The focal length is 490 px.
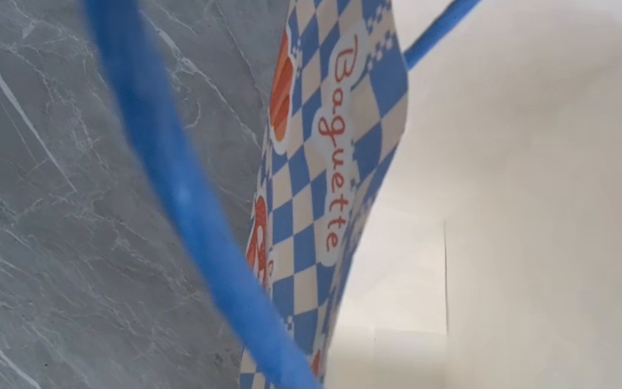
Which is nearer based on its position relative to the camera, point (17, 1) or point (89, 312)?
point (89, 312)

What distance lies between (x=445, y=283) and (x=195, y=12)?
306 millimetres

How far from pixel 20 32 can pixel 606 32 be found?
0.415 metres

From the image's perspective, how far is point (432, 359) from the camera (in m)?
0.361

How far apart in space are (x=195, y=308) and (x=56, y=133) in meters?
0.166

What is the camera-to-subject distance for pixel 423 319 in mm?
373

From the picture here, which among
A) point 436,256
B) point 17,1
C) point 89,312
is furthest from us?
point 17,1

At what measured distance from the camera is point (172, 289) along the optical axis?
35.1cm

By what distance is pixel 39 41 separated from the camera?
1.368 ft

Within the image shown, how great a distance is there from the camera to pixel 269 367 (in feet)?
0.270

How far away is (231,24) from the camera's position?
458 mm

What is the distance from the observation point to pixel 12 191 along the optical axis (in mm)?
361

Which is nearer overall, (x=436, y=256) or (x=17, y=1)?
(x=436, y=256)

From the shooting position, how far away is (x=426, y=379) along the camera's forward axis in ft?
1.162

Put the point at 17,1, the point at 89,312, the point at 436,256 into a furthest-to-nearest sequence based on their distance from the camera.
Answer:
1. the point at 17,1
2. the point at 436,256
3. the point at 89,312

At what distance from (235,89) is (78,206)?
0.506 ft

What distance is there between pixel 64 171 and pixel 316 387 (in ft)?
1.136

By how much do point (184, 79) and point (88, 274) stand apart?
170 mm

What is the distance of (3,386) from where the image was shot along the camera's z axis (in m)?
0.306

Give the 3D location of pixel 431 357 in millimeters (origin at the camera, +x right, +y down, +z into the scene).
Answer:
(92, 118, 362)

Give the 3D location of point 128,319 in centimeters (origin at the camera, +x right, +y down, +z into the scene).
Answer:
(-12.7, 8.3, 33.7)

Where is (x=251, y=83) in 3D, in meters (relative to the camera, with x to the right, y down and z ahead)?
(-0.051, -0.084, 0.435)
